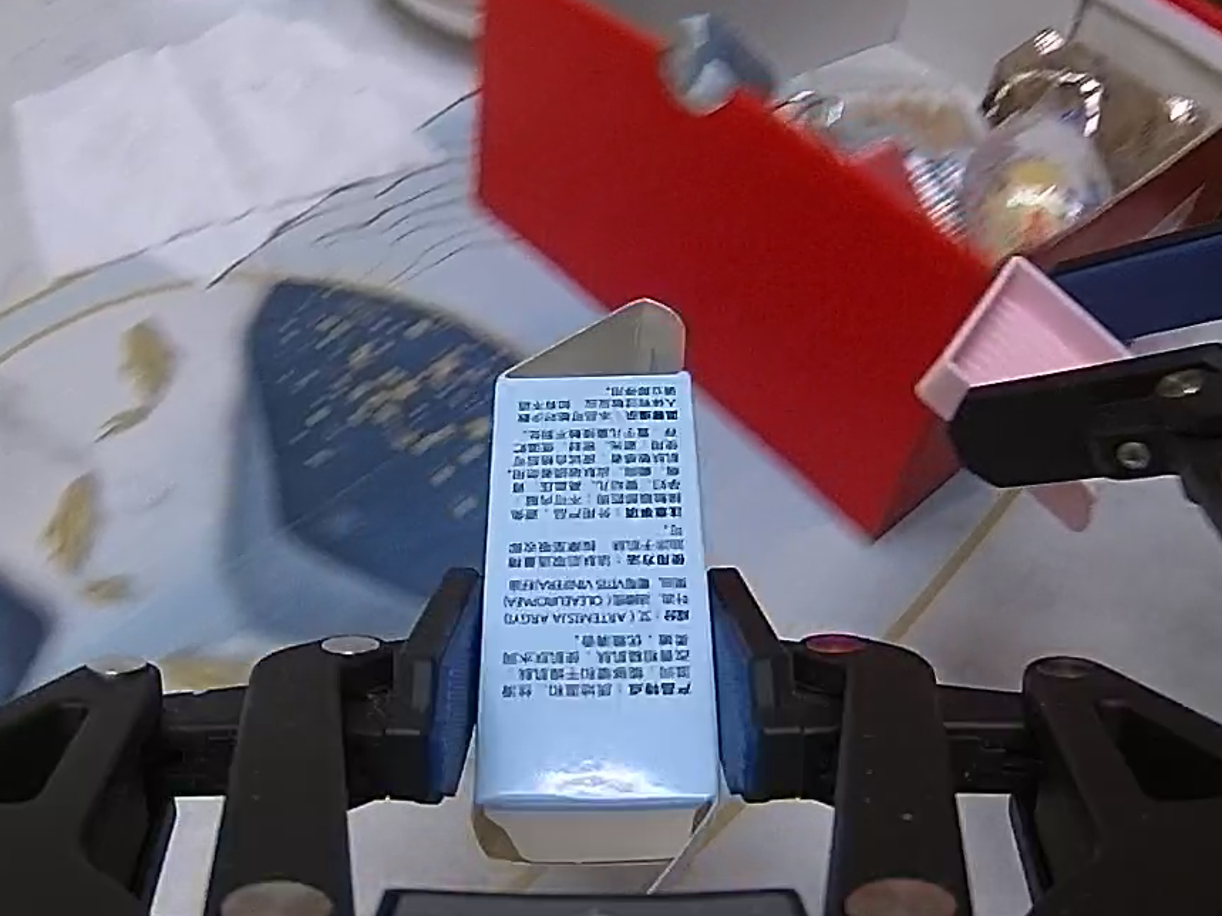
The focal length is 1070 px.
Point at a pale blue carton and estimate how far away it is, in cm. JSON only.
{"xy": [593, 573], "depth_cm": 14.1}
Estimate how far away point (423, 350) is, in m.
0.355
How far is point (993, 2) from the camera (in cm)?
49.3
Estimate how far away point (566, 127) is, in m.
0.349
